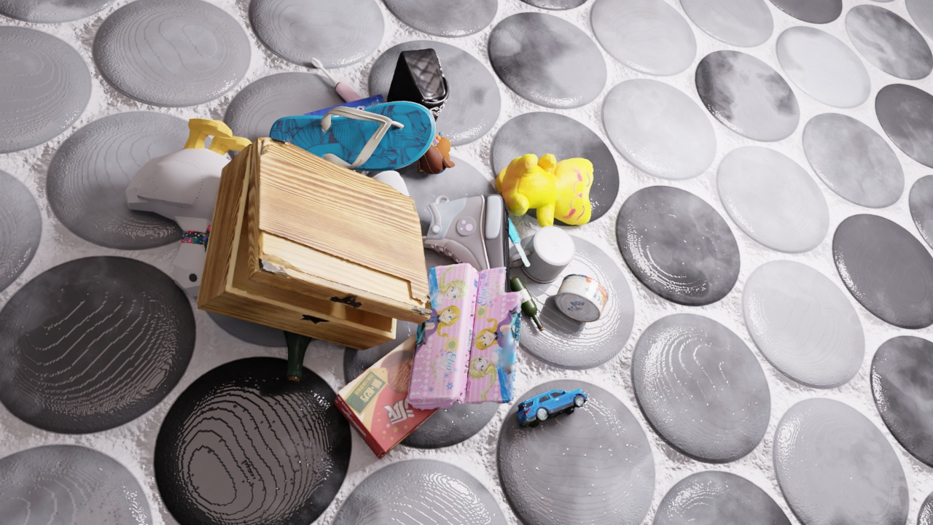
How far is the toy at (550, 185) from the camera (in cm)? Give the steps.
Opposite edges: (495, 184), (592, 184)
Physical size: about 17.9 cm
Apparent size = 592 - 495 = 97 px
Focal length: about 670 px
Depth = focal length * physical size / apparent size = 670 * 17.9 / 97 = 123.6 cm
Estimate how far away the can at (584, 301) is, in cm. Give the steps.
Opposite edges: (559, 287), (603, 309)
Physical size: about 8.6 cm
Apparent size = sqrt((603 - 559)^2 + (309 - 287)^2) = 49 px
Depth = focal length * physical size / apparent size = 670 * 8.6 / 49 = 117.6 cm
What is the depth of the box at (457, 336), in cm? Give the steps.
Opposite edges: (465, 263), (466, 403)
Physical size: about 20.9 cm
Apparent size = sqrt((466 - 465)^2 + (403 - 263)^2) = 140 px
Depth = focal length * physical size / apparent size = 670 * 20.9 / 140 = 100.0 cm
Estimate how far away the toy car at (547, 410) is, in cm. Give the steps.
Opposite edges: (516, 416), (586, 393)
Physical size: about 11.7 cm
Apparent size = sqrt((586 - 516)^2 + (416 - 393)^2) = 74 px
Depth = focal length * physical size / apparent size = 670 * 11.7 / 74 = 105.9 cm
